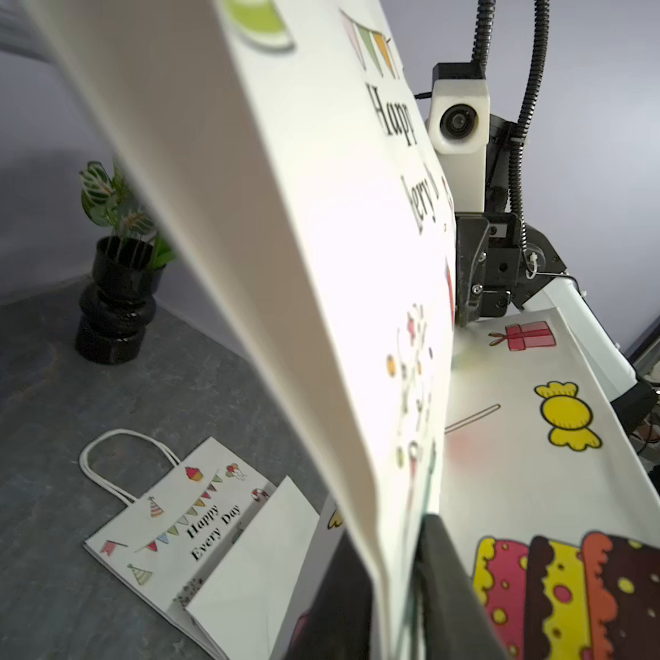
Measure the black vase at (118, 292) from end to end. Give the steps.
Physical span ≈ 19.4 cm
Endpoints: (107, 363), (128, 239)
Span in pixels = sqrt((128 - 107)^2 + (363 - 239)^2) = 126 px
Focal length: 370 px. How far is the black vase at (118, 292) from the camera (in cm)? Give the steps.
Depth = focal length * physical span / span in pixels = 370 * 19.4 / 126 = 57.0 cm
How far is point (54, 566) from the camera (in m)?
0.39
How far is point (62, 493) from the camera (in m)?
0.45
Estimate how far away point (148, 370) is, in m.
0.64
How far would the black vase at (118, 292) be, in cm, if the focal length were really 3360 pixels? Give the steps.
Depth = focal length * physical span / span in pixels = 3360 * 19.4 / 126 = 517.3 cm
